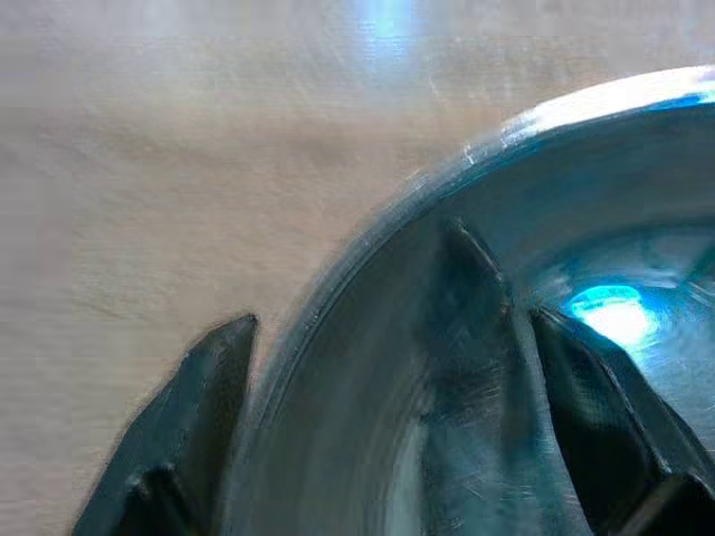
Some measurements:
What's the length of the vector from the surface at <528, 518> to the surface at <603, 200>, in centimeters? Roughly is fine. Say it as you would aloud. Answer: nine centimetres
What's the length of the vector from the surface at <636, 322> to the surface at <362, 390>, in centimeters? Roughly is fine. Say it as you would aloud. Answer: eight centimetres
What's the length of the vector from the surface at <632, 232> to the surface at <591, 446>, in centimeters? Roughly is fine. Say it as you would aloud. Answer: eight centimetres
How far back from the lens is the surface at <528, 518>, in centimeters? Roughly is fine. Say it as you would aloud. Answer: eleven centimetres
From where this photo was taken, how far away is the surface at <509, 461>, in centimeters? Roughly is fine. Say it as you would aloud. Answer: eleven centimetres
